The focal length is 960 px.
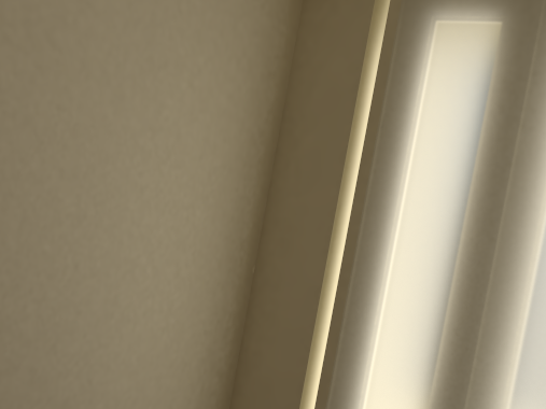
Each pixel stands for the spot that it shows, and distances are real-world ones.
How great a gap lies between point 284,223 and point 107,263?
2.91ft

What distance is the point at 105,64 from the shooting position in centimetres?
322

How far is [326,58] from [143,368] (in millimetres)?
1444

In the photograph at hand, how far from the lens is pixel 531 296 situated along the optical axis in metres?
3.27

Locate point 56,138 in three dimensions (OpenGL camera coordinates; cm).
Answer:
(-70, 21, -309)

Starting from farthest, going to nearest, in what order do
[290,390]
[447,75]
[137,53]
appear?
[290,390] → [447,75] → [137,53]

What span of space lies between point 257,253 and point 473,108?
43.0 inches

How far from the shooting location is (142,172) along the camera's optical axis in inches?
135

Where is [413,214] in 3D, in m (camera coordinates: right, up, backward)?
(0.52, -0.04, -3.58)

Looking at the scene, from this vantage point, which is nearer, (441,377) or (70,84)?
(70,84)

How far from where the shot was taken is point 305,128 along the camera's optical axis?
3.94 metres

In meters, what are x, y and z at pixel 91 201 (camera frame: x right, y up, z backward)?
(-0.62, 0.01, -3.24)

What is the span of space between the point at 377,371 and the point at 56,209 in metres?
1.34

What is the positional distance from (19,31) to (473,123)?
1.60 metres

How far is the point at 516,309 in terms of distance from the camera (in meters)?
3.29

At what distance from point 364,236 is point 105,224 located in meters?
1.01

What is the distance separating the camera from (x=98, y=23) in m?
3.17

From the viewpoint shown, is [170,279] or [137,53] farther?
[170,279]

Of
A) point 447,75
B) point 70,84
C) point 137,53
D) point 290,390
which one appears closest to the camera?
point 70,84

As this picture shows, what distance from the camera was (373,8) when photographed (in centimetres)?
382

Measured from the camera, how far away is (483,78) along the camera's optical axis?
11.4 ft

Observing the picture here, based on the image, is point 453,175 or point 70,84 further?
point 453,175

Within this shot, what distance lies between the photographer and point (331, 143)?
152 inches
